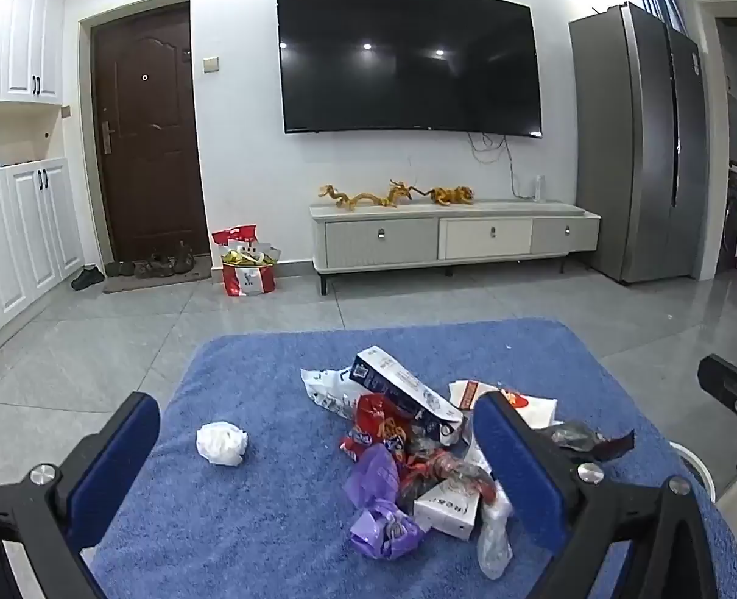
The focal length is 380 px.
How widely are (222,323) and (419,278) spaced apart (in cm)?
109.6

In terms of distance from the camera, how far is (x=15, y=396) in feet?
3.179

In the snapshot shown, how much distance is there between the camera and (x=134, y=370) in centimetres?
124.5

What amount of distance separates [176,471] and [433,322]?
1392 mm

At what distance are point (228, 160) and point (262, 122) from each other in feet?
0.906

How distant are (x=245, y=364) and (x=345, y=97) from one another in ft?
5.502

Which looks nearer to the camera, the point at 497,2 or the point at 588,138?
the point at 497,2

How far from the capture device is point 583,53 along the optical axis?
5.845 ft

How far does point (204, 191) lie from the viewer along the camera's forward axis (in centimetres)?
186.4

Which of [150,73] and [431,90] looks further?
[150,73]

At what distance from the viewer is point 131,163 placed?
7.246 ft

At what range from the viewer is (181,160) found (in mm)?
2295

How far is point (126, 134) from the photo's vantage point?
2118 mm

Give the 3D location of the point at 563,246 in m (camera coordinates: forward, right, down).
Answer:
(2.082, 1.222, -0.310)

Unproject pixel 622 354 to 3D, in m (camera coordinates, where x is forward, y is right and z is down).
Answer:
(1.305, 1.083, 0.237)

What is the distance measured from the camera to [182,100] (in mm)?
2116

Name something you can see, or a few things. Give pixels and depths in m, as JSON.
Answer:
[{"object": "crumpled white paper ball", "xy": [222, 442], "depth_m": 0.330}, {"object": "blue-covered counter", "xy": [261, 575], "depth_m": 0.229}]

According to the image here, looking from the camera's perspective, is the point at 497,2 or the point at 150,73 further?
the point at 150,73
